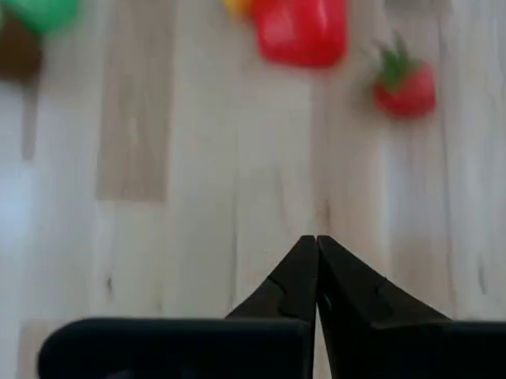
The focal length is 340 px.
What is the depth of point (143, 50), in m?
0.220
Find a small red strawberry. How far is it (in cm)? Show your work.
Pixel: (404, 88)
Edges: (378, 76), (432, 76)
Apparent span = 432 - 378 = 54 px
Actual span ~ 2.9 cm
Distance = focal length * actual span / apparent span = 340 * 2.9 / 54 = 18.3 cm
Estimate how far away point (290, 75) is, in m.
0.208
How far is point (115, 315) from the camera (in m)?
0.203
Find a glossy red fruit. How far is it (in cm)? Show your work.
Pixel: (300, 25)
Edges: (257, 33), (346, 33)
Apparent span = 346 - 257 = 89 px
Actual span ~ 5.0 cm
Distance = focal length * actual span / apparent span = 340 * 5.0 / 89 = 19.1 cm
